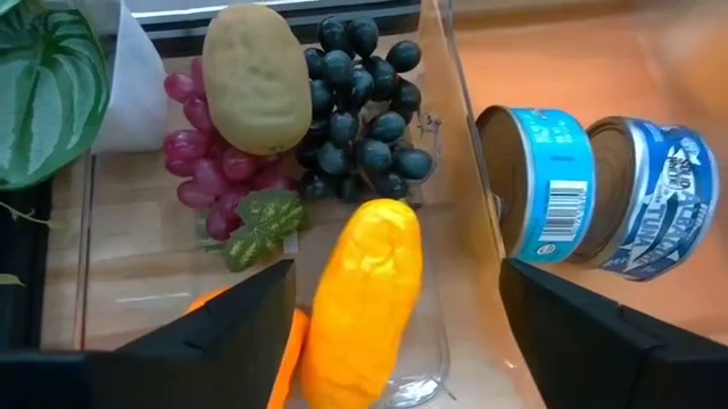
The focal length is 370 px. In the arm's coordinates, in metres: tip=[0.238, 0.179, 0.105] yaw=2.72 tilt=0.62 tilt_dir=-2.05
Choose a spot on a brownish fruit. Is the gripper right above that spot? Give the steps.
Brownish fruit: at (256, 74)
Spot straight below the gripper: (384, 285)
Gap right in the picture ≈ -0.057 m
Gap up in the picture ≈ 0.088 m
Picture right, in the arm's axes = (cos(yaw), sin(yaw)) = (cos(2.72), sin(2.72)) = (-0.912, 0.409)
Picture up, in the arm's axes = (-sin(yaw), cos(yaw)) = (-0.409, -0.912)
Move = gap right × picture right + gap up × picture up = -0.057 × (-0.912, 0.409) + 0.088 × (-0.409, -0.912) = (0.016, -0.104) m
New position = tip + move = (0.238, 0.179) + (0.016, -0.104) = (0.254, 0.075) m
Distance to move = √(0.016² + (-0.104)²) = 0.105 m
Lined up (within 0.02 m)? 0.105 ≥ 0.02, so no
